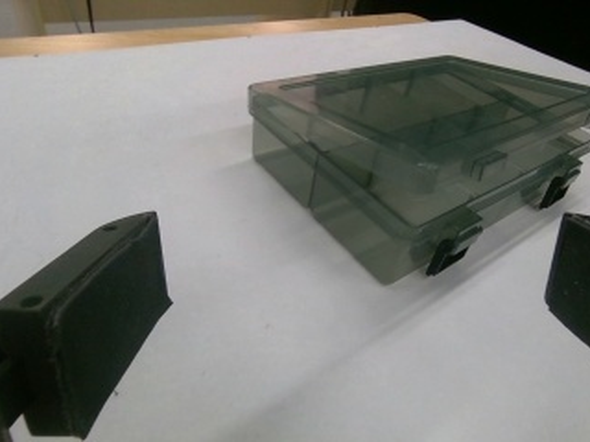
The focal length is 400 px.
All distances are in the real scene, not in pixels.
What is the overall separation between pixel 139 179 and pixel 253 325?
11.5 cm

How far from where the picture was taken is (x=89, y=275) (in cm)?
6.8

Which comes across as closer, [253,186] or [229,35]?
[253,186]

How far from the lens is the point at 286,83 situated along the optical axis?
0.246m

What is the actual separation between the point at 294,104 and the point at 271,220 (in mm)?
64

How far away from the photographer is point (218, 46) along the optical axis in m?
0.398

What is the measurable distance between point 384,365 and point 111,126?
22.6 centimetres

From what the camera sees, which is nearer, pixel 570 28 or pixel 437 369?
pixel 437 369

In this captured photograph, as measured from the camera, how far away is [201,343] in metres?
0.161

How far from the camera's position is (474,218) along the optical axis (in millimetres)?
189

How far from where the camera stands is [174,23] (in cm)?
145.4

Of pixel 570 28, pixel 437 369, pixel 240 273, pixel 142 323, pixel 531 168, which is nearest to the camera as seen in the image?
pixel 142 323

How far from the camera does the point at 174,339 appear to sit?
16.1 cm

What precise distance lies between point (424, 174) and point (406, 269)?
0.183ft

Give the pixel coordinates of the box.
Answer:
(421, 139)

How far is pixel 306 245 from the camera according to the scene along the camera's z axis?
0.208 metres

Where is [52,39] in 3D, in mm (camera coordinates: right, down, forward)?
(-245, -184, 410)

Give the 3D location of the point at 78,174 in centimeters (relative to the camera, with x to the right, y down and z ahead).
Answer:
(-12.1, -2.6, 22.7)
